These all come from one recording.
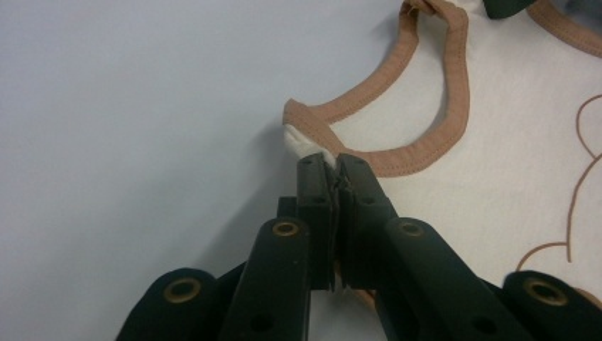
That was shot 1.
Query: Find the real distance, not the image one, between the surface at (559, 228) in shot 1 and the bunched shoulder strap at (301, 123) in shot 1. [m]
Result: 0.120
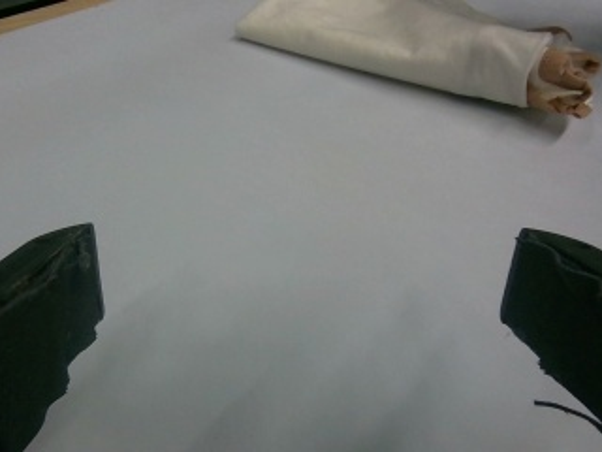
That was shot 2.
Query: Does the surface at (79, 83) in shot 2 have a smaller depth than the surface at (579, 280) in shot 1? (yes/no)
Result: No.
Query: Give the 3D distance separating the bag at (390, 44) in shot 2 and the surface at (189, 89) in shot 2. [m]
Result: 0.133
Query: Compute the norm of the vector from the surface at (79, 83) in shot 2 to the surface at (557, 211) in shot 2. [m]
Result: 0.284
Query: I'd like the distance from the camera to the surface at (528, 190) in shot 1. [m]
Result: 0.139
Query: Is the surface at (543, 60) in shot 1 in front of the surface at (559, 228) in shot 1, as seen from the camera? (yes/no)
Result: No.
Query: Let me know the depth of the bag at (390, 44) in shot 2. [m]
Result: 0.269
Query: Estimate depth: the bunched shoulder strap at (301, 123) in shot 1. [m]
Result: 0.123
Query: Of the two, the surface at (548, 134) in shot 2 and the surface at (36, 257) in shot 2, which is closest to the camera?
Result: surface at (36, 257) in shot 2
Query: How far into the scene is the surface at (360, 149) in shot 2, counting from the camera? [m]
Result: 0.221
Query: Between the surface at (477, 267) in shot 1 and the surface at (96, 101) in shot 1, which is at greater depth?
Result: surface at (96, 101) in shot 1
